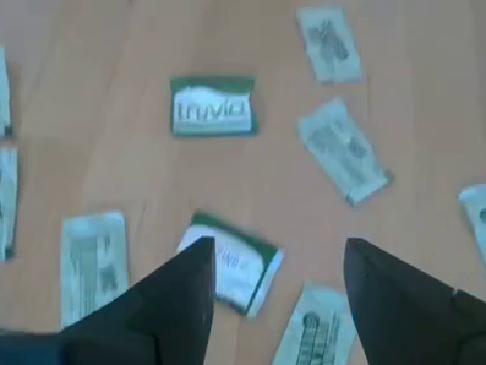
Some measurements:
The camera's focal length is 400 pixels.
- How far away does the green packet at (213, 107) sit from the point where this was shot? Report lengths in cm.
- Approximately 23.8 cm.
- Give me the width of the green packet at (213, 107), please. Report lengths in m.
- Maybe 0.049 m.
